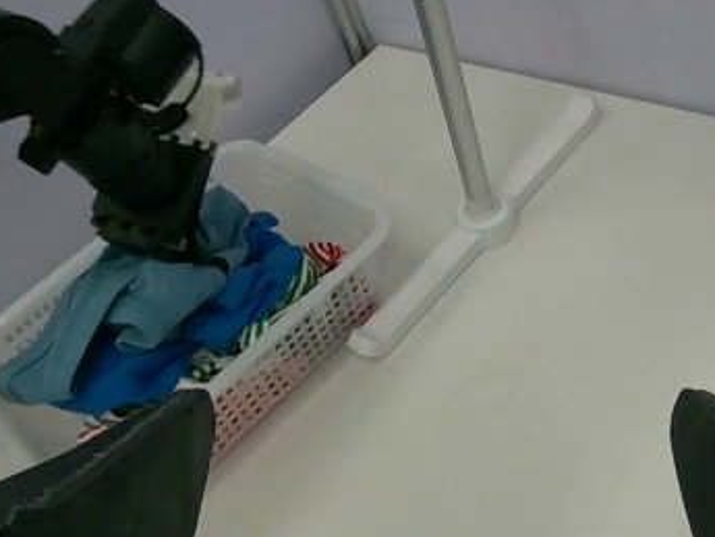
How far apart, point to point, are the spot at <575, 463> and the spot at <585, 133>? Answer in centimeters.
38.4 cm

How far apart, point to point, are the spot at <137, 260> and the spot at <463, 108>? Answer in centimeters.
28.9 cm

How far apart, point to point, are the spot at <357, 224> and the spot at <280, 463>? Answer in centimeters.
21.7 cm

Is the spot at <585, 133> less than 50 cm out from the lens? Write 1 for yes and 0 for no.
0

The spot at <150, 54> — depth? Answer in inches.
22.0 in

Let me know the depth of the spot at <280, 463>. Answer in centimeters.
67.9 cm

